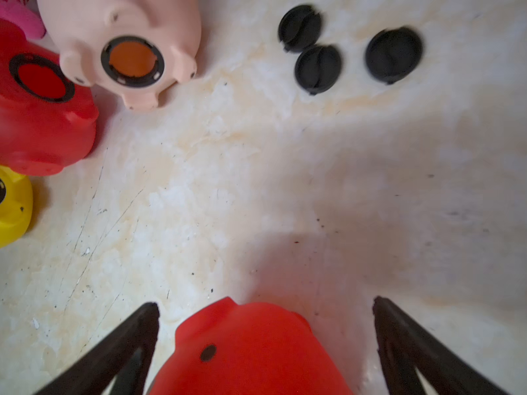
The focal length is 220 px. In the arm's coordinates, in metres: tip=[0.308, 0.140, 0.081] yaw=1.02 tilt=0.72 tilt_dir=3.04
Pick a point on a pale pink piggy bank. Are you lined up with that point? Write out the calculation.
Pale pink piggy bank: pixel (129, 41)
Where the gripper would land if it went straight down: (301, 284)
Gap right in the picture ≈ -0.110 m
Gap up in the picture ≈ 0.165 m
Picture right, in the arm's axes = (cos(yaw), sin(yaw)) = (cos(1.02), sin(1.02)) = (0.523, 0.852)
Picture up, in the arm's axes = (-sin(yaw), cos(yaw)) = (-0.852, 0.523)
Move = gap right * picture right + gap up * picture up = -0.110 * (0.523, 0.852) + 0.165 * (-0.852, 0.523) = (-0.198, -0.007) m
Goal = tip + move = (0.308, 0.140) + (-0.198, -0.007) = (0.110, 0.133) m
Distance to move = sqrt((-0.198)^2 + (-0.007)^2) = 0.198 m
Lined up (within 0.02 m)? 0.198 >= 0.02, so no
